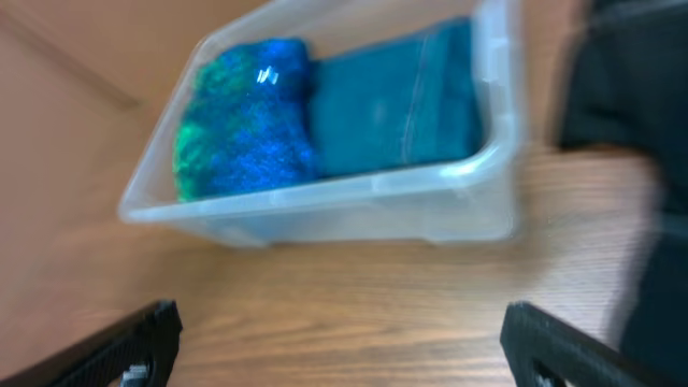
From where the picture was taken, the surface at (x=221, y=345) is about 388 mm away.
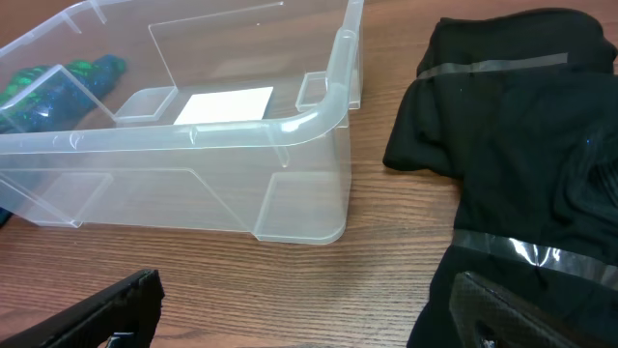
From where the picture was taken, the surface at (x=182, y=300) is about 245 mm away.
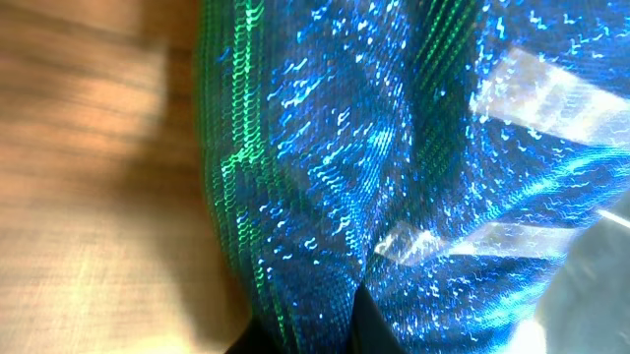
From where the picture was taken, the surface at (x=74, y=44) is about 76 mm away.
